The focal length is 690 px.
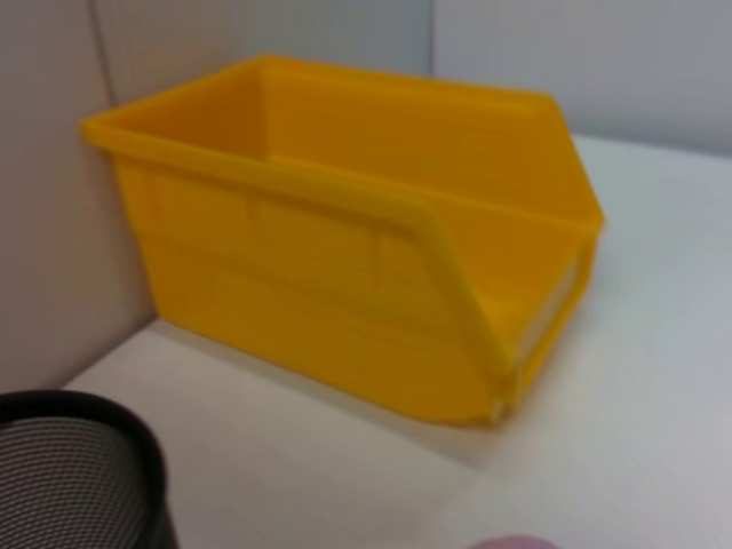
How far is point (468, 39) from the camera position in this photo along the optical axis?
2.147 ft

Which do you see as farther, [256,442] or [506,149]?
[506,149]

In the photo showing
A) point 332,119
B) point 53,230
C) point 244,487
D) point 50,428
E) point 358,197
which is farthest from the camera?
point 332,119

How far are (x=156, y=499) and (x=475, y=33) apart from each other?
1.907 ft

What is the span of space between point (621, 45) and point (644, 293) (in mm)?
285

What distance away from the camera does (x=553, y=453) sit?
305 mm

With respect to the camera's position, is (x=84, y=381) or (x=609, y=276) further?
(x=609, y=276)

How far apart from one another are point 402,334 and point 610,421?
0.108 metres

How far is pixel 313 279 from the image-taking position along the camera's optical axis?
1.000 ft

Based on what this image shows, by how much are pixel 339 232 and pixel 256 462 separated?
0.355 ft

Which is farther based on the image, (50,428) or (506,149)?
(506,149)

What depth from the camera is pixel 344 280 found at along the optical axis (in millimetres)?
295

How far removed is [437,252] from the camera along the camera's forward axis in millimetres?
259

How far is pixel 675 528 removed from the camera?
271mm

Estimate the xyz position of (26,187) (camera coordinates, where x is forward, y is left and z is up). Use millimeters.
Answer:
(312, 147, 40)

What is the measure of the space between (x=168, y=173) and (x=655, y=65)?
45.3cm

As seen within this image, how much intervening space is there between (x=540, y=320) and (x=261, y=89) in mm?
220

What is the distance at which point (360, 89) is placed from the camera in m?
0.389

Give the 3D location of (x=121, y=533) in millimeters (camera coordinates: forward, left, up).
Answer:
(195, 66, -71)

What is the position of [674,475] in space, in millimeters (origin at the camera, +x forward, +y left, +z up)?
(293, -131, -82)

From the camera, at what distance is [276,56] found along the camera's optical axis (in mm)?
411

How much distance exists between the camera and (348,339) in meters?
0.315

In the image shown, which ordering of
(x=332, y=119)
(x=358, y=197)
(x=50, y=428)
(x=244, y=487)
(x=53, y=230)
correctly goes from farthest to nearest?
(x=332, y=119) → (x=53, y=230) → (x=244, y=487) → (x=358, y=197) → (x=50, y=428)
